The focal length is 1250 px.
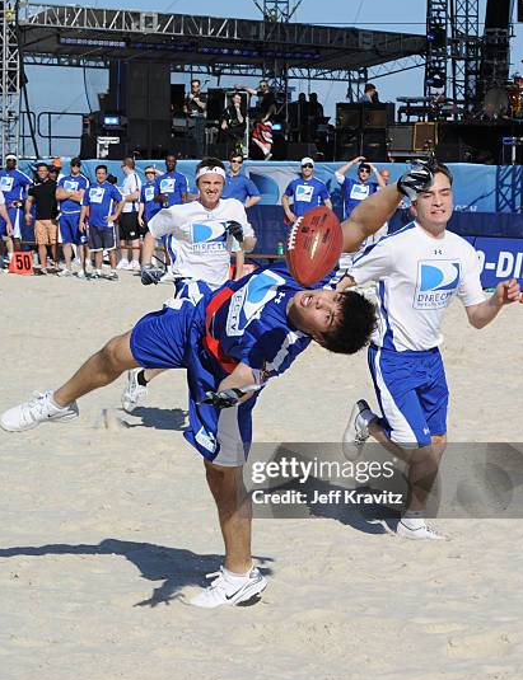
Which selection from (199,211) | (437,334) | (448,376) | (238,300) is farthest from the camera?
(448,376)

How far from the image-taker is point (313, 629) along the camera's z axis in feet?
15.5

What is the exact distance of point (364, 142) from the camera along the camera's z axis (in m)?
25.8

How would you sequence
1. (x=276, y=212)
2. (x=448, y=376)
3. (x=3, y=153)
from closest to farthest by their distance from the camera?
(x=448, y=376), (x=276, y=212), (x=3, y=153)

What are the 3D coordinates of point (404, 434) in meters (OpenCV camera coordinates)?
(0.71, 0.47, 6.27)

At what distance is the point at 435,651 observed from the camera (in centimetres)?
450

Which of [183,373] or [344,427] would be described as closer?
[344,427]

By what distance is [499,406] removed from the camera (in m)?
9.68

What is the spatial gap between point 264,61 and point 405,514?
1153 inches

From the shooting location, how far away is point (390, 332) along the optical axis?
6288 mm

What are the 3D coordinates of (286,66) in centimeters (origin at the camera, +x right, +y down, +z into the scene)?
(72, -775, 3557)

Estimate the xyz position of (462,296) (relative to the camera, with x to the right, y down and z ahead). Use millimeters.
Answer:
(1012, -218, 6318)

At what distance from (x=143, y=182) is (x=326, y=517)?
657 inches

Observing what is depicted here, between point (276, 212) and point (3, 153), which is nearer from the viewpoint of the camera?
point (276, 212)

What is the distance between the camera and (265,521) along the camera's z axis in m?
6.59

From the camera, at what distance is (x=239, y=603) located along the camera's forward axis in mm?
5077

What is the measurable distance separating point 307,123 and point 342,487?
20674 millimetres

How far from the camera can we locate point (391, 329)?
6288 millimetres

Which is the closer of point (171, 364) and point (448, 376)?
point (171, 364)

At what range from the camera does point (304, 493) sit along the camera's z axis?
23.5 feet

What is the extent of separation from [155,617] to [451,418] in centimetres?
470

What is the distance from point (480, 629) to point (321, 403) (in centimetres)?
525

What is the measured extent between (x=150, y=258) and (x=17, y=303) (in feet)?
25.6
